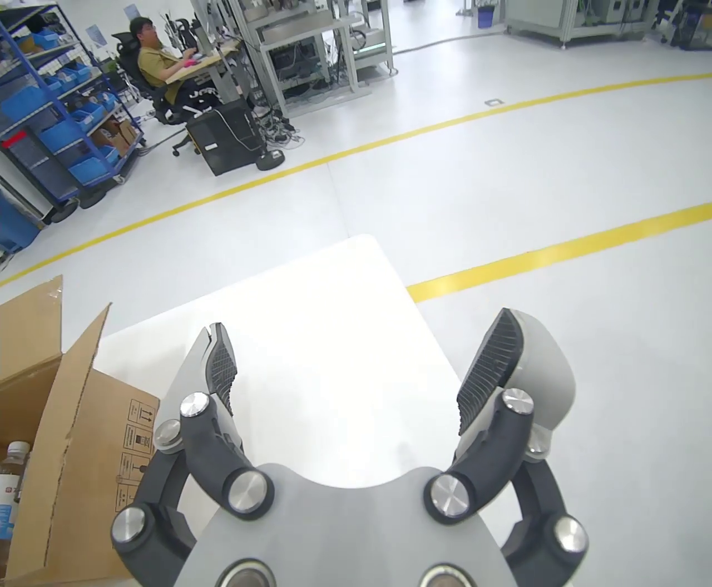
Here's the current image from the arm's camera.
How far is the point at (377, 43) from me, looking through this camera (m)?

2.94

What depth does the camera see the point at (98, 252) at (m)?

1.95

Of the point at (98, 83) and the point at (265, 261), is the latter farther from the camera?

no

How far does the point at (235, 184) lie from the point of view of this shot (m)?

2.12

Let me know the depth of the point at (326, 238). [m]

1.51

